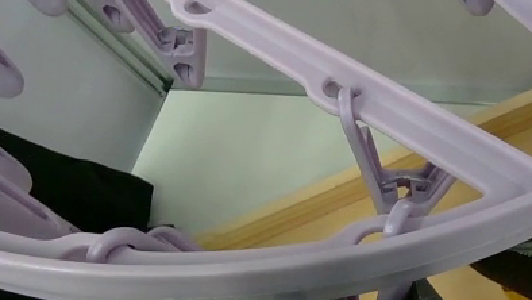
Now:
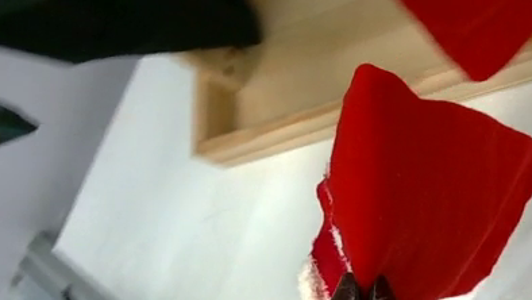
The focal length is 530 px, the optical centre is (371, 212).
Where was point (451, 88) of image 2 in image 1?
out of view
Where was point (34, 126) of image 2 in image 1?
moved
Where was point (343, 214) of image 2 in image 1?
moved
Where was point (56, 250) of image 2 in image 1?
out of view
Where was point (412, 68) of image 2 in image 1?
out of view
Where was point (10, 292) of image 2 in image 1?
out of view
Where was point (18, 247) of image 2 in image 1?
out of view
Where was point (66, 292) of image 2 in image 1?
out of view
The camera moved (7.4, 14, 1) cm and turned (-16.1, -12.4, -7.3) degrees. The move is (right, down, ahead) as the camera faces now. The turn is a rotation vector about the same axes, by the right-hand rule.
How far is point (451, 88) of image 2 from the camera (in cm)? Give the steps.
Same point in image 1: out of view, so can't triangulate
Estimated depth ~ 48.7 cm
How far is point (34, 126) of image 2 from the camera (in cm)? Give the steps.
Same point in image 1: it moved, so can't triangulate
Estimated depth ~ 14.1 cm
